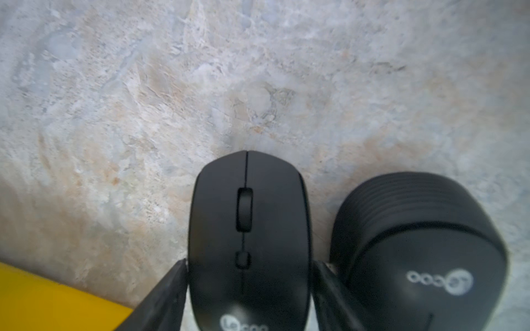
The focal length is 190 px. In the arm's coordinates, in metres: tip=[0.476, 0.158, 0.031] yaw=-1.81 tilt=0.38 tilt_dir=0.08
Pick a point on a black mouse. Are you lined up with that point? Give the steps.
Black mouse: at (246, 223)
Spot straight below the gripper: (257, 271)
Gap right in the image ~ -0.004 m
Gap up in the image ~ 0.029 m
Image right, in the arm's axes = (cos(yaw), sin(yaw)) = (cos(-1.81), sin(-1.81)) = (-0.237, -0.972)
Image up, in the arm's axes = (-sin(yaw), cos(yaw)) = (0.972, -0.237)
Move = gap right * image right + gap up * image up = -0.004 * (-0.237, -0.972) + 0.029 * (0.972, -0.237) = (0.029, -0.003) m
Target = tip + move = (0.476, 0.158) + (0.029, -0.003) = (0.505, 0.155) m
Length of the move = sqrt(0.029**2 + (-0.003)**2) = 0.029 m
Lined up (within 0.02 m)? 0.029 >= 0.02, so no
